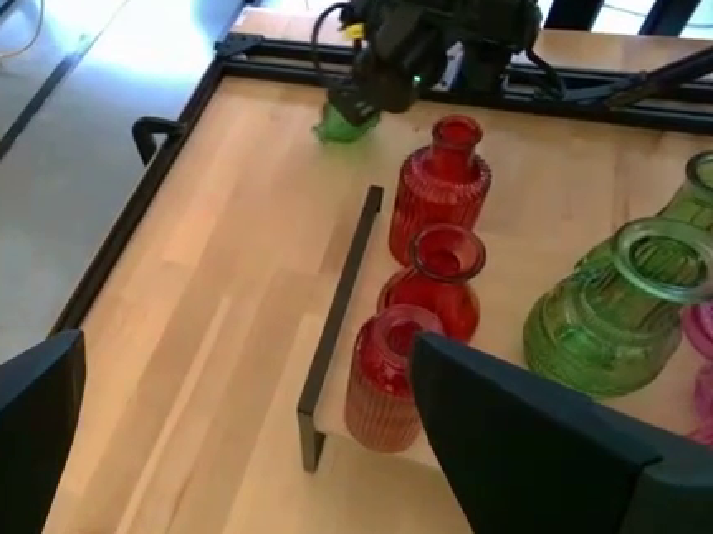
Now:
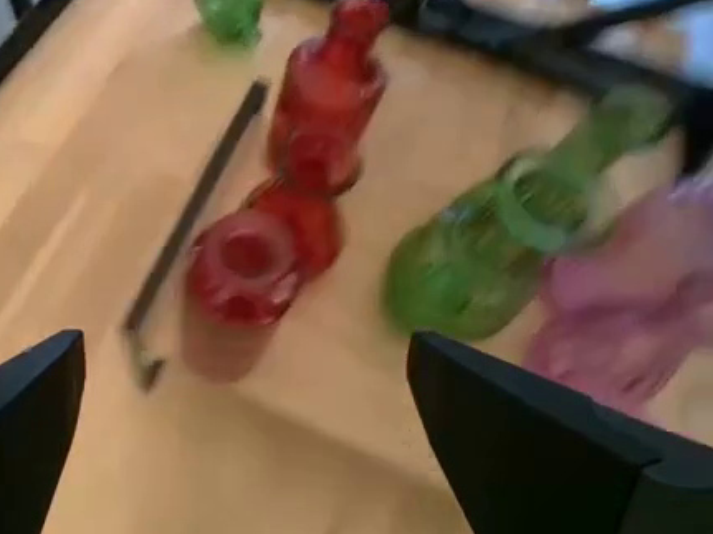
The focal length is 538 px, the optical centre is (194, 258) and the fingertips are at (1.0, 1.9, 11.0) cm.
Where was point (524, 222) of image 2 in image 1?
[647, 283]
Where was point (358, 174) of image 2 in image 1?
[483, 257]
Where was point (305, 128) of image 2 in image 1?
[426, 226]
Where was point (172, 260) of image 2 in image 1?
[329, 346]
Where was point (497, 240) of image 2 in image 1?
[625, 301]
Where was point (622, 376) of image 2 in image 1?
out of view
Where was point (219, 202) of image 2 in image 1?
[359, 290]
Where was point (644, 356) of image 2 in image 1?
out of view
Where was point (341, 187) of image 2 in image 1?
[471, 272]
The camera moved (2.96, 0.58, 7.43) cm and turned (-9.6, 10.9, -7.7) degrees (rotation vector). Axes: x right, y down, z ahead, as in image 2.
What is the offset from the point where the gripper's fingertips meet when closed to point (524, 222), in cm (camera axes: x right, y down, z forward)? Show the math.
In image 1: (647, 283)
Lens distortion: small, but the shift is too small to rely on once the turn is undone
Depth by eye ≈ 23.0 cm
Right of the camera = (x − centre x) × depth ÷ focal length = (524 − 194) × 23.0 ÷ 538 = 14.1 cm
Down from the camera = (y − centre y) × depth ÷ focal length = (222 − 258) × 23.0 ÷ 538 = -1.5 cm
Offset = (right, down, depth) − fingertips = (14.1, -1.5, 23.0) − (1.0, 1.9, 11.0) = (13.1, -3.4, 12.0) cm
If I closed now, would that point be between the fingertips? no
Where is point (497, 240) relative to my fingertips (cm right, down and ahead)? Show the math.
In image 1: (625, 301)
Lens distortion: small, but the shift is too small to rely on once the turn is undone
Depth by eye ≈ 24.2 cm
Right of the camera = (x − centre x) × depth ÷ focal length = (497 − 194) × 24.2 ÷ 538 = 13.6 cm
Down from the camera = (y − centre y) × depth ÷ focal length = (240 − 258) × 24.2 ÷ 538 = -0.8 cm
Offset = (right, down, depth) − fingertips = (13.6, -0.8, 24.2) − (1.0, 1.9, 11.0) = (12.6, -2.7, 13.2) cm
If I closed now, would that point be between the fingertips? no
